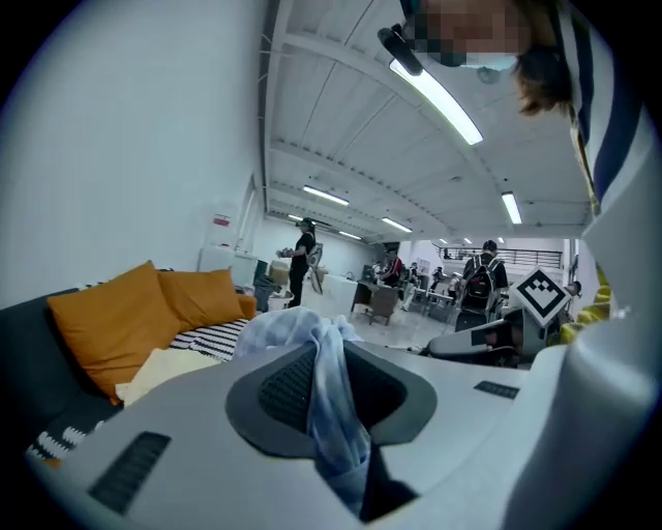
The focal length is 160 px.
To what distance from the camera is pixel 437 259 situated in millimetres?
4437

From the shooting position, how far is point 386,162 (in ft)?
7.72

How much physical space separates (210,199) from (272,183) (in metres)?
3.33

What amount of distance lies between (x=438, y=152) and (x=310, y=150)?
84.02 inches

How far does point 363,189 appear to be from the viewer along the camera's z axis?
352.9 centimetres

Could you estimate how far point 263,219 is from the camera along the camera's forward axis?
4.98m

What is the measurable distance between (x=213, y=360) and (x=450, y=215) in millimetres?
4877

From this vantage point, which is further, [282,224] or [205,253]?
[282,224]

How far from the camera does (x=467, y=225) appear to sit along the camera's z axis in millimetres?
3349

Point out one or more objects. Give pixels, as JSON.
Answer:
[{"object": "cloth", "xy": [329, 388]}]

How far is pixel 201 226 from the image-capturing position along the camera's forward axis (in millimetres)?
1173

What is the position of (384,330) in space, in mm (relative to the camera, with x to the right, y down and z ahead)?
(987, 1118, 2506)

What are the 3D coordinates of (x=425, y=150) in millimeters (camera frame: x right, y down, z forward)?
(1473, -1744, 1788)

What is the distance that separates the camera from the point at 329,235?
215.34 inches

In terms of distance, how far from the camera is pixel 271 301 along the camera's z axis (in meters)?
1.51

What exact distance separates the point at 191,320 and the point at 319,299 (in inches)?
126.87

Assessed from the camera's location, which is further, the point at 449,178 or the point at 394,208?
the point at 394,208

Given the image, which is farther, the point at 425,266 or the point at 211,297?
the point at 425,266
